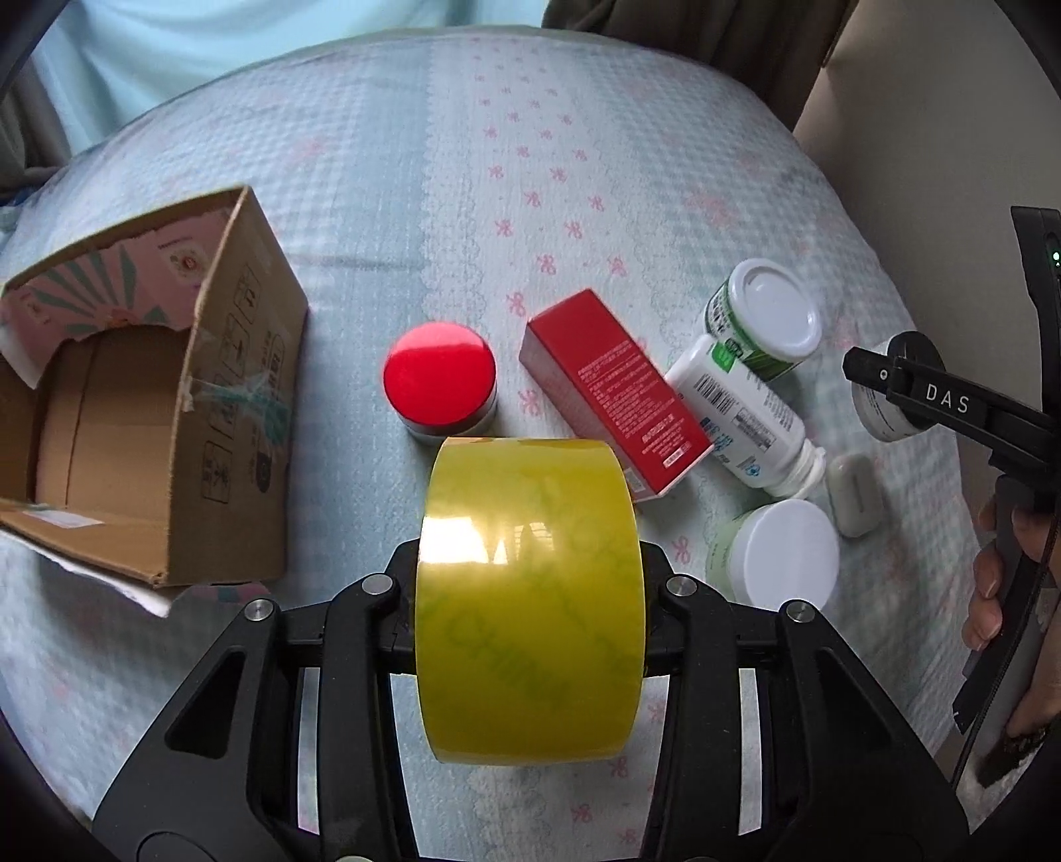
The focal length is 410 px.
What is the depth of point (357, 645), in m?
0.058
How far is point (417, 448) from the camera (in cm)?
20.6
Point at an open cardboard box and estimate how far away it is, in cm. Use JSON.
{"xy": [219, 425], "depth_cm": 12.3}
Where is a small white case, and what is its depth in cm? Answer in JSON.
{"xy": [856, 494], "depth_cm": 20.3}
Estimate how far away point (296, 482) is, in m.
0.190
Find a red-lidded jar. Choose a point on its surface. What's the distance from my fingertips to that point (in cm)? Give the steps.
Where the fingertips would meet: pixel (530, 513), depth ≈ 13.1 cm
Red-lidded jar: pixel (439, 382), depth ≈ 17.9 cm
Ahead = object depth - fingertip depth = 17.9 - 13.1 = 4.8 cm
Right of the fingertips ≈ -4.0 cm
Down from the fingertips ≈ -4.5 cm
Straight-line distance = √(ahead² + right² + down²) = √(4.8² + (-4.0)² + (-4.5)²) = 7.7 cm
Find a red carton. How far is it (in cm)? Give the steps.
Position in the image: (617, 405)
Edge pixels: (544, 311), (678, 480)
Apparent size = √((678 - 544)² + (480 - 311)²) = 216 px
Real size ≈ 10.2 cm
Depth = focal length × real size / apparent size = 410 × 10.2 / 216 = 19.4 cm
